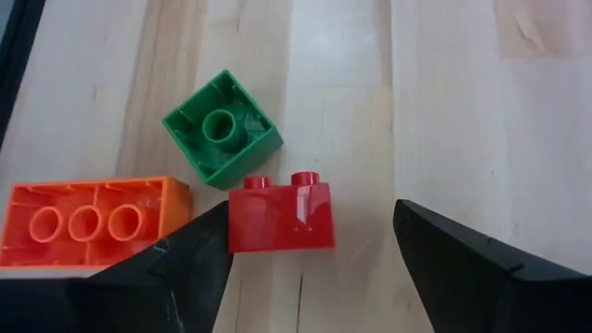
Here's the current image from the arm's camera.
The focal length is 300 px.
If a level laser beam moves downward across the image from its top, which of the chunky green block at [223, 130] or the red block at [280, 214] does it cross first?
the chunky green block
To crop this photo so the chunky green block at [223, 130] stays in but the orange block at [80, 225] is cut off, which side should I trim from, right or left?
left
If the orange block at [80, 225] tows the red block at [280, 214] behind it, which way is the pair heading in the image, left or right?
left
